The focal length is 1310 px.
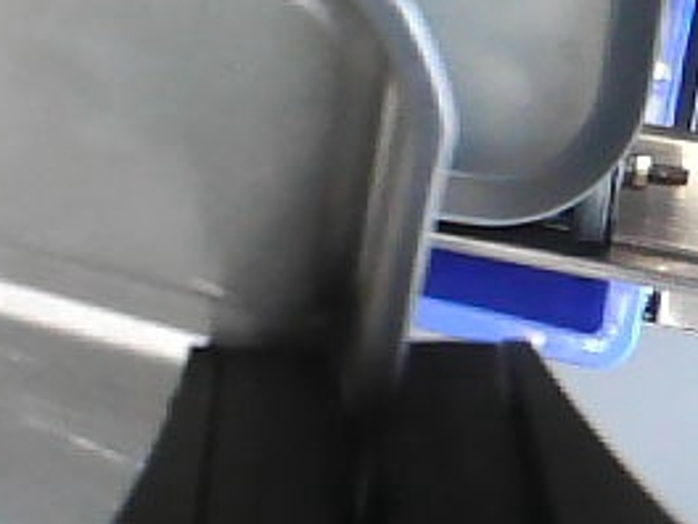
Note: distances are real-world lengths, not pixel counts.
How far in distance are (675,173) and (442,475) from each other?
0.194 meters

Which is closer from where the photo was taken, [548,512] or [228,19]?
[548,512]

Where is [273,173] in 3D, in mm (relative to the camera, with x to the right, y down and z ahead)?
(-8, -9, 132)

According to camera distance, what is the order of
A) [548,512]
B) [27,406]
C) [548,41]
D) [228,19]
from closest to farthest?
[548,512] < [228,19] < [27,406] < [548,41]

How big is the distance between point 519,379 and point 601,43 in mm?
184

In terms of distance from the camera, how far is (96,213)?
5.55 inches

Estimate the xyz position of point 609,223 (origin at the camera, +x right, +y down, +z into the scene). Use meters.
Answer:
(0.056, -0.008, 0.281)

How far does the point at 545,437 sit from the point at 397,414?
0.013 meters

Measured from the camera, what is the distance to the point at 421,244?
119 millimetres

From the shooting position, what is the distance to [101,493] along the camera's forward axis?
6.27 inches

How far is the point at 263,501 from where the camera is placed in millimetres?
91

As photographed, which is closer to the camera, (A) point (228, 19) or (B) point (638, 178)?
(A) point (228, 19)

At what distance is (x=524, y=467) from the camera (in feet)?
0.312

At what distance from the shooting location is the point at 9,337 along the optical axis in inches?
5.93

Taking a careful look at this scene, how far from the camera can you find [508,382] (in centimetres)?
10.6

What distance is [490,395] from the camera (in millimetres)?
104

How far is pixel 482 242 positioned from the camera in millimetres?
276

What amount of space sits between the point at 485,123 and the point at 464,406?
18.3 cm

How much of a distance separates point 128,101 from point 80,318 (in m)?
0.026

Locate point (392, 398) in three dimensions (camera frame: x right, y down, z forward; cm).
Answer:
(0.3, 1.0, 10.5)

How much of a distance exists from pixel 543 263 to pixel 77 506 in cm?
14.0

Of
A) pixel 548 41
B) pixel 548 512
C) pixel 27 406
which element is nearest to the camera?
pixel 548 512

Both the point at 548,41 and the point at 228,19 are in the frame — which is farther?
the point at 548,41
